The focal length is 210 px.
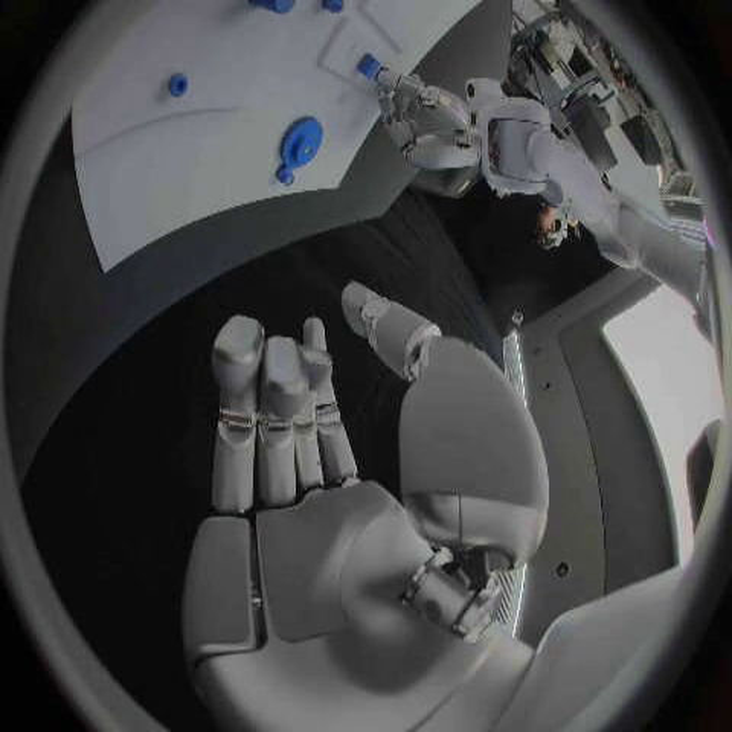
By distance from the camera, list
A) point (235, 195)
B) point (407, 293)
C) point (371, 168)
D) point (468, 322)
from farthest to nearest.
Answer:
point (468, 322) → point (407, 293) → point (371, 168) → point (235, 195)

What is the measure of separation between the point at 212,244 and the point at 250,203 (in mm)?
72

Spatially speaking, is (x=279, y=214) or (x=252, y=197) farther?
(x=279, y=214)

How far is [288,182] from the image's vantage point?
0.22m

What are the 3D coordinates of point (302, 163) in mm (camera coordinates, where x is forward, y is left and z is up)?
(216, 75, 212)

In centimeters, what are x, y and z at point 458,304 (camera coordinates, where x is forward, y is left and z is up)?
(185.6, -96.2, 48.4)

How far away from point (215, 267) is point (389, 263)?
1.15m

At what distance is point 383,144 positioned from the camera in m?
0.34

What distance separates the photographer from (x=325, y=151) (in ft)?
0.81

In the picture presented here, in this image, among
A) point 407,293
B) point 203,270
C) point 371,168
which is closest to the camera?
point 203,270

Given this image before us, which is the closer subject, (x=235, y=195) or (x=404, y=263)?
(x=235, y=195)

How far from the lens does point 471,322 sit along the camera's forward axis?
6.530ft

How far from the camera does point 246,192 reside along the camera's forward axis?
202 mm

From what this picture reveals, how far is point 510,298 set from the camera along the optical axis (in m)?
2.40

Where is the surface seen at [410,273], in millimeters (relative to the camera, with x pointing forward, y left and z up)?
(1401, -366, 530)

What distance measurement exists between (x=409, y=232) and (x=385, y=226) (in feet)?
1.16

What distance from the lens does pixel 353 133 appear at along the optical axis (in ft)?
0.82

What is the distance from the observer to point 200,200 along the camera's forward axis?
0.508ft

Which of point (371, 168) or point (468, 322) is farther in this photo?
point (468, 322)

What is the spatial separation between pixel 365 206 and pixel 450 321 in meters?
1.30

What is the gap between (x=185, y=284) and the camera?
0.23 meters

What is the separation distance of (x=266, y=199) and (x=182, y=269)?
0.15 meters

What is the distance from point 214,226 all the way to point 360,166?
31.4 cm
